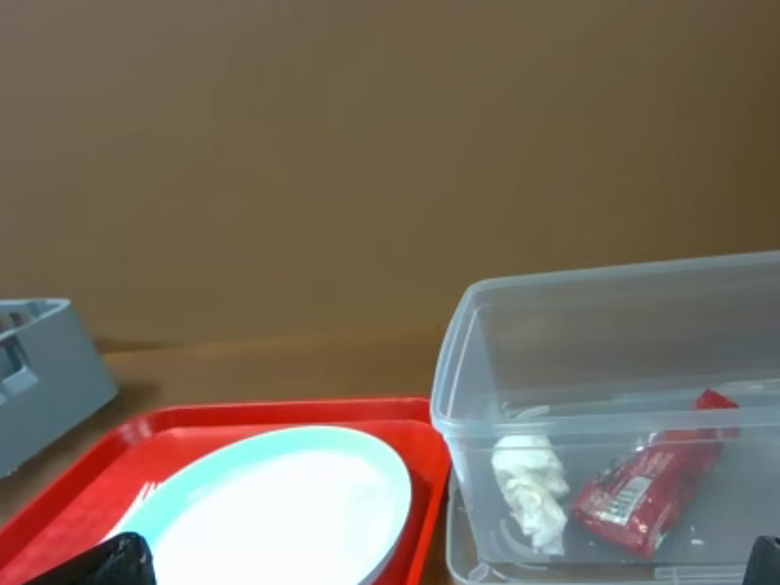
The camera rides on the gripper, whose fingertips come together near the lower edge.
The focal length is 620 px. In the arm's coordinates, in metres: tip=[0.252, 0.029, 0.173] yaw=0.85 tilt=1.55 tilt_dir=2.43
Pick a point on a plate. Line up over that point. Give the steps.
Plate: pixel (271, 527)
Spot straight below the gripper: below the picture
Gap right in the picture: about -0.141 m
Gap up in the picture: about 0.223 m
Picture right, in the arm's axes = (cos(yaw), sin(yaw)) = (cos(0.85), sin(0.85)) = (0.660, 0.751)
Picture up, in the arm's axes = (-sin(yaw), cos(yaw)) = (-0.751, 0.660)
Move = gap right * picture right + gap up * picture up = -0.141 * (0.660, 0.751) + 0.223 * (-0.751, 0.660) = (-0.261, 0.041) m
Target = tip + move = (0.252, 0.029) + (-0.261, 0.041) = (-0.009, 0.070) m
Length of the move = sqrt((-0.261)^2 + 0.041^2) = 0.264 m
Lined up before the move (within 0.02 m)? 0.264 >= 0.02, so no
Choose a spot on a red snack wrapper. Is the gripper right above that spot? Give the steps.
Red snack wrapper: pixel (629, 504)
Spot straight below the gripper: below the picture
Gap right in the picture: about 0.064 m
Gap up in the picture: about 0.155 m
Picture right, in the arm's axes = (cos(yaw), sin(yaw)) = (cos(0.85), sin(0.85)) = (0.660, 0.751)
Picture up, in the arm's axes = (-sin(yaw), cos(yaw)) = (-0.751, 0.660)
Move = gap right * picture right + gap up * picture up = 0.064 * (0.660, 0.751) + 0.155 * (-0.751, 0.660) = (-0.074, 0.150) m
Target = tip + move = (0.252, 0.029) + (-0.074, 0.150) = (0.178, 0.179) m
Length of the move = sqrt((-0.074)^2 + 0.150^2) = 0.167 m
Lined up (within 0.02 m)? 0.167 >= 0.02, so no
